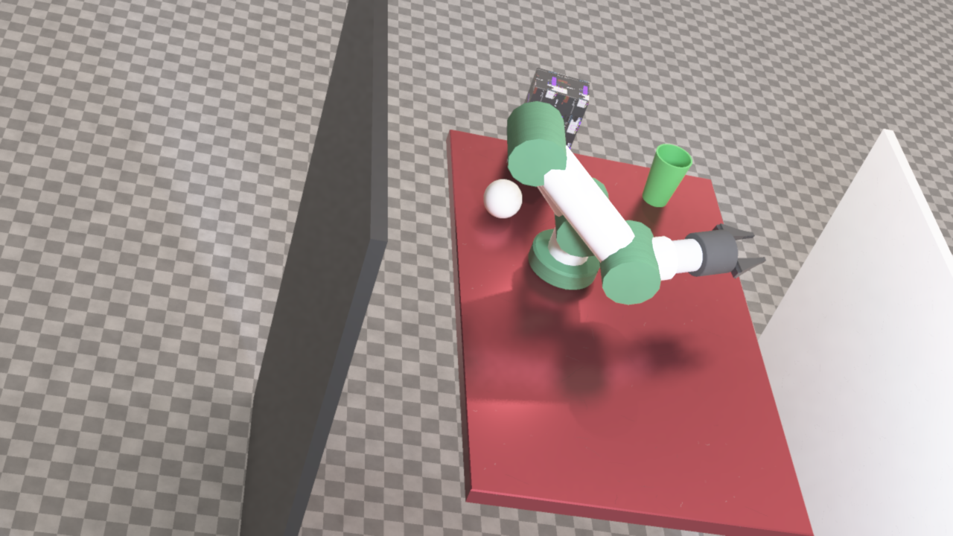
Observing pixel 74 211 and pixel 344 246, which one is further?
pixel 74 211

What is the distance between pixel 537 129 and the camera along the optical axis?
1991 millimetres

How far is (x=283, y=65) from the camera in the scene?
386.3cm

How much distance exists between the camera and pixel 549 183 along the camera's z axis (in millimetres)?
2023

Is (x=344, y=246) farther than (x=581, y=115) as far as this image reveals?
No

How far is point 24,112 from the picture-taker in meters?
3.395

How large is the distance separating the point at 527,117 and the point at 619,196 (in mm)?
442

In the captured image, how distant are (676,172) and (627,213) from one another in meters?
0.115

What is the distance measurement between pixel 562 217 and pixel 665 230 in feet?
1.116

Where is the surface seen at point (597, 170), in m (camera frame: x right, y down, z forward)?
(0.227, -0.182, 2.447)

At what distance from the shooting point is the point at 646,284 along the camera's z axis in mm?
2037

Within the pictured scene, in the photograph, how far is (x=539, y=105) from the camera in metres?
2.039

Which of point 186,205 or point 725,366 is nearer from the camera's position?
point 725,366

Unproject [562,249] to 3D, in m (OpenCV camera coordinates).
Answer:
(0.140, -0.031, 2.121)

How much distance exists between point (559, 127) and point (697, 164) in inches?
83.99

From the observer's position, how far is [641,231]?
6.778 ft

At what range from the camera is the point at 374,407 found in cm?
297.8
